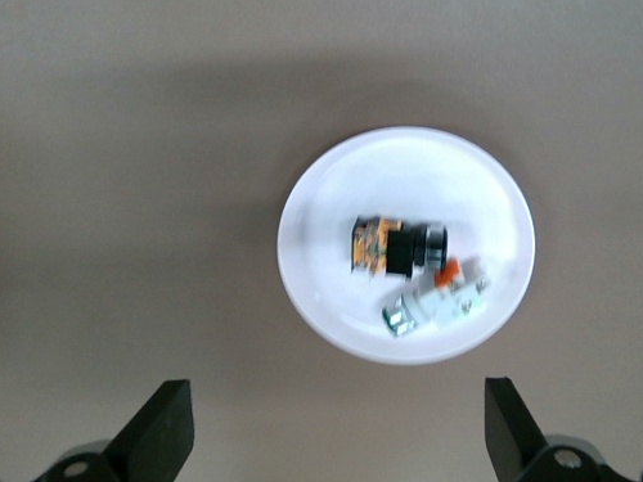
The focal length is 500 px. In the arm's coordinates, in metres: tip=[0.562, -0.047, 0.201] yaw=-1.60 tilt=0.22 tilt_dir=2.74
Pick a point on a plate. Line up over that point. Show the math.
Plate: pixel (400, 172)
Spot straight below the gripper: (375, 198)
Error right in the image ≈ 0.018 m
Error up in the image ≈ 0.020 m
Image right, in the arm's axes = (cos(yaw), sin(yaw)) = (cos(-1.60), sin(-1.60)) = (-0.029, -1.000)
Image up, in the arm's axes = (-sin(yaw), cos(yaw)) = (1.000, -0.029)
Move = error right × image right + error up × image up = 0.018 × (-0.029, -1.000) + 0.020 × (1.000, -0.029) = (0.019, -0.019) m
Goal = tip + move = (0.562, -0.047) + (0.019, -0.019) = (0.581, -0.066) m
Length of the move = √(0.019² + (-0.019)²) = 0.027 m
Already lined up (within 0.02 m)? 0.027 ≥ 0.02, so no
